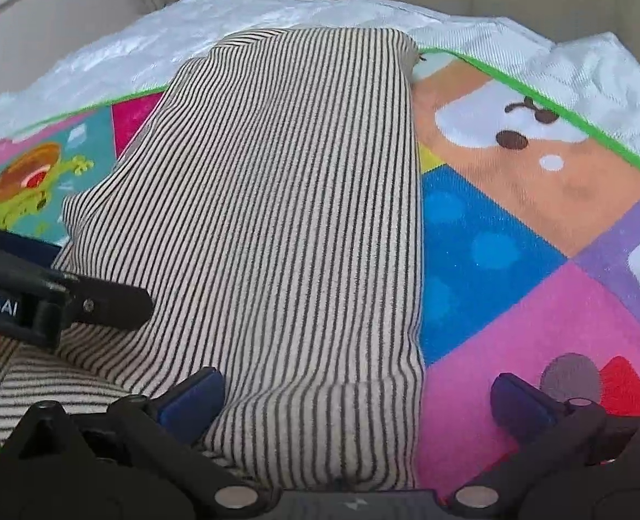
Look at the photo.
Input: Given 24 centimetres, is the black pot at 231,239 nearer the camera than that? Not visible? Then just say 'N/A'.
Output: N/A
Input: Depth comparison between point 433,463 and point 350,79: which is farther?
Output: point 350,79
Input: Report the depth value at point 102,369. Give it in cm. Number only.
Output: 14.8
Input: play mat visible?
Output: Yes.
